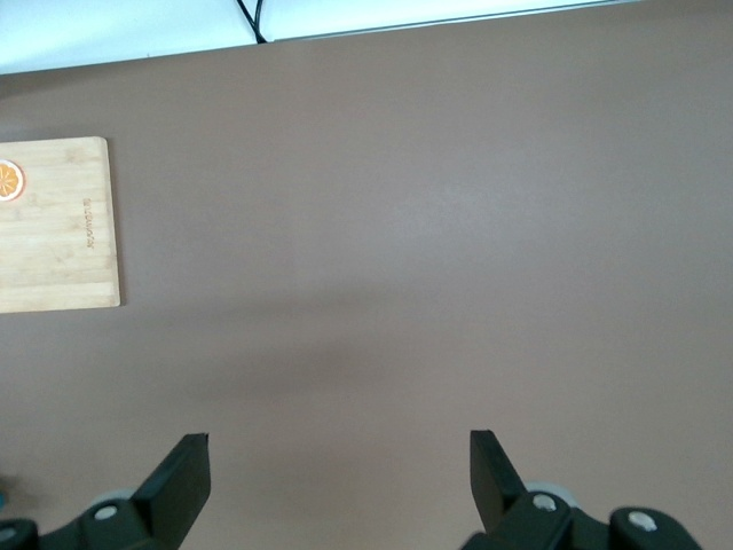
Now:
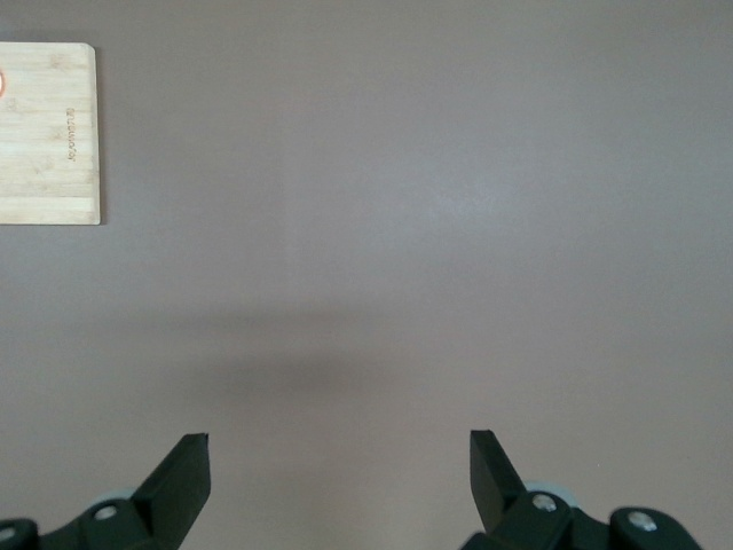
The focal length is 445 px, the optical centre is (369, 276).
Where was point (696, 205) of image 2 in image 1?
[704, 249]
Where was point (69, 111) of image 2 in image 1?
[85, 201]
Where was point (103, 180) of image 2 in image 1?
[121, 263]
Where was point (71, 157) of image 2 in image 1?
[90, 245]
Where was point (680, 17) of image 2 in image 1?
[672, 67]
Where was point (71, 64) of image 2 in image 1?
[85, 157]
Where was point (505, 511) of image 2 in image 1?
on the gripper
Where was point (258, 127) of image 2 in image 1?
[265, 203]
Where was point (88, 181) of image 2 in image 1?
[107, 266]
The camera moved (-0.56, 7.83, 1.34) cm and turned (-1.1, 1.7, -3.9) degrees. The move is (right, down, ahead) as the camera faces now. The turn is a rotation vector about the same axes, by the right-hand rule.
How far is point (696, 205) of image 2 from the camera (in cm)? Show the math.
In image 1: (704, 249)
Lens distortion: small
With the camera's turn undone = (704, 249) rotated by (1.1, -1.7, 3.9) degrees = (685, 263)
Parallax in y = 263 - 205 = 58 px
Pixels from centre = 263 - 276 = -13 px
Depth = (focal length * move down - pixels from centre * move ahead) / parallax = (445 * 7.83 - (-13) * 1.34) / 58 = (3484.35 - (-17.42)) / 58 = 3501.77 / 58 = 60.4 cm
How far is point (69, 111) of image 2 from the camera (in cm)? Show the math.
In image 1: (85, 201)
Lens distortion: small
With the camera's turn undone = (85, 201) rotated by (1.1, -1.7, 3.9) degrees = (71, 171)
Parallax in y = 171 - 111 = 60 px
Pixels from centre = 171 - 276 = -105 px
Depth = (focal length * move down - pixels from centre * move ahead) / parallax = (445 * 7.83 - (-105) * 1.34) / 60 = (3484.35 - (-140.7)) / 60 = 3625.05 / 60 = 60.4 cm
